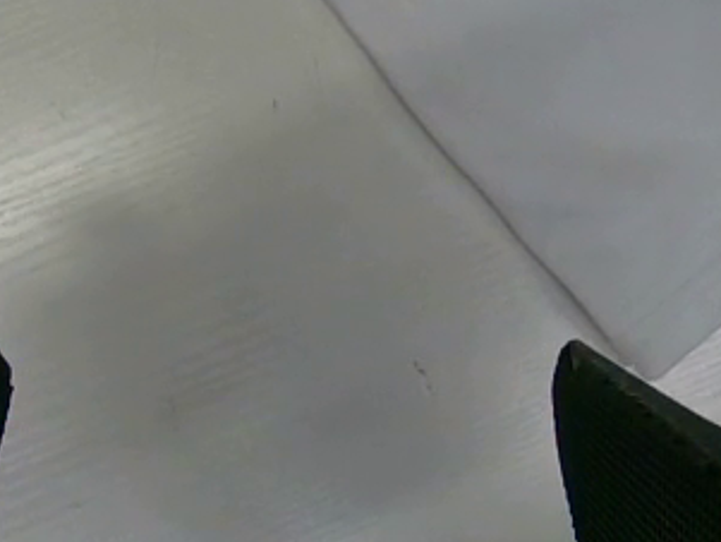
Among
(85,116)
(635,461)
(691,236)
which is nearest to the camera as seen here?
(635,461)

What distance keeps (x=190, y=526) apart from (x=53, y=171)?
12.2cm

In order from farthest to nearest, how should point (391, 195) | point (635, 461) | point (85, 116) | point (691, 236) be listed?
point (691, 236)
point (391, 195)
point (85, 116)
point (635, 461)

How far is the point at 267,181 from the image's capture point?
308 mm

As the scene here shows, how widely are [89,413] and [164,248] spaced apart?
0.058 meters

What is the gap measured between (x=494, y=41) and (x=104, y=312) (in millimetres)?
160

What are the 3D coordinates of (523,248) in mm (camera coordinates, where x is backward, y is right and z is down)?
(-333, 57, -8)

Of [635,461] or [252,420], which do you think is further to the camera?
[252,420]

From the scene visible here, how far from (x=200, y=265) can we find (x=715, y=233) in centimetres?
19.0

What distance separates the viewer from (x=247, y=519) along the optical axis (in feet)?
1.021

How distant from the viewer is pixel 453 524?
0.331 metres

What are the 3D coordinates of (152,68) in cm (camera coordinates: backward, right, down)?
(-29.7, -6.7, -6.5)

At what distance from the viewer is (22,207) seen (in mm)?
288

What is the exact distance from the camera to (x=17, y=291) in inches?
11.36

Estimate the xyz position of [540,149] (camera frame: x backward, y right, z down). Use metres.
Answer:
(-0.332, 0.063, -0.042)

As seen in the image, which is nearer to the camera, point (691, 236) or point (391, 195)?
point (391, 195)

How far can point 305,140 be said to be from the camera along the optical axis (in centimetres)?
31.1

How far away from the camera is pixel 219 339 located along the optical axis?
0.306 metres

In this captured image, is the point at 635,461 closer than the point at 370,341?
Yes

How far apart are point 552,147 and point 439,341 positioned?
3.11 inches

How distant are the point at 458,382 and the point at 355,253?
0.191 ft

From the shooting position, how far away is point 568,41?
0.333 metres

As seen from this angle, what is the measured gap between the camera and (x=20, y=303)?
0.289 metres
